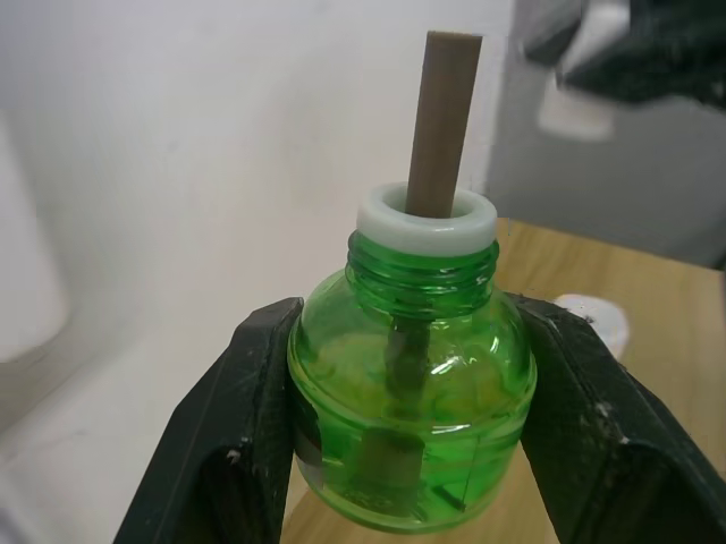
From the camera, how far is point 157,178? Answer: It's roughly 204 millimetres from the lens.
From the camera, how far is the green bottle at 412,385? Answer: It's roughly 68 millimetres from the lens.
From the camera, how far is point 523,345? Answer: It's roughly 75 millimetres from the lens.
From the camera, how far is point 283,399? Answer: It's roughly 73 millimetres from the lens.
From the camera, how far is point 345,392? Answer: It's roughly 68 millimetres from the lens.
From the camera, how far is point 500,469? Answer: It's roughly 76 millimetres from the lens.
